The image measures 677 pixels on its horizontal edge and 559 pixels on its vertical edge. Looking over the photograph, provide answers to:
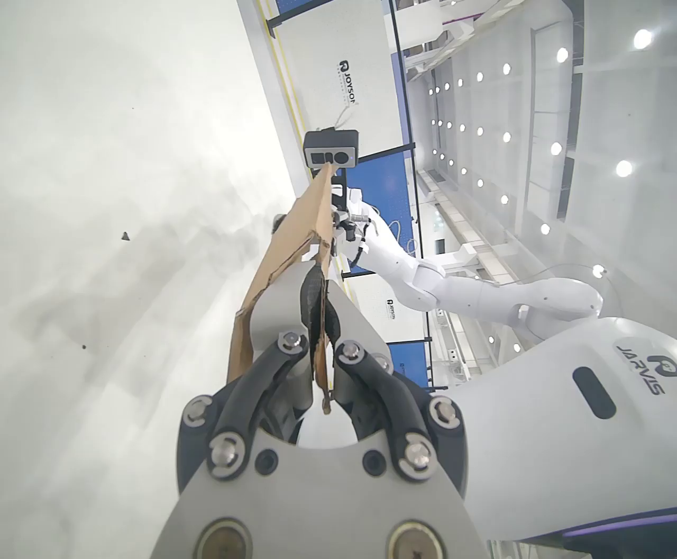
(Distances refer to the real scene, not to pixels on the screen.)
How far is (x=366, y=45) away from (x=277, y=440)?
10.269 feet

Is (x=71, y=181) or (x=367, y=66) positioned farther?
(x=367, y=66)

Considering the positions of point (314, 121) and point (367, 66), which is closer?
point (367, 66)

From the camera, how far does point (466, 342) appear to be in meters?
5.17

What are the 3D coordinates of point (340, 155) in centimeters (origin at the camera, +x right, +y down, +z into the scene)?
(2.1, -15.6, 30.5)

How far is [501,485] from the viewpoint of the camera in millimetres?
289

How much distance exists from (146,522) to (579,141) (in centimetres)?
574.7

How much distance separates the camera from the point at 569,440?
262 mm

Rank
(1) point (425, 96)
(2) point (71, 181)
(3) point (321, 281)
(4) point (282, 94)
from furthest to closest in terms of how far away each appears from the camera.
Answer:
(1) point (425, 96) → (4) point (282, 94) → (2) point (71, 181) → (3) point (321, 281)

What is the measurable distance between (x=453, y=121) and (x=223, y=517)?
26.939 feet

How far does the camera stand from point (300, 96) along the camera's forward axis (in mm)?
2562

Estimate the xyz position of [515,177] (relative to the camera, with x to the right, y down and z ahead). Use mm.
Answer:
(3892, -2173, 4934)

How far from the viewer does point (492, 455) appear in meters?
0.31

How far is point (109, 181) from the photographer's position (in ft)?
0.70

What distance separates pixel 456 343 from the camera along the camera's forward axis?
199.16 inches

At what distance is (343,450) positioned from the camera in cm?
6.0

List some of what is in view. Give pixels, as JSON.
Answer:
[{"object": "carton", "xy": [289, 250]}]

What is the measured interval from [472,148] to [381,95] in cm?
498.2
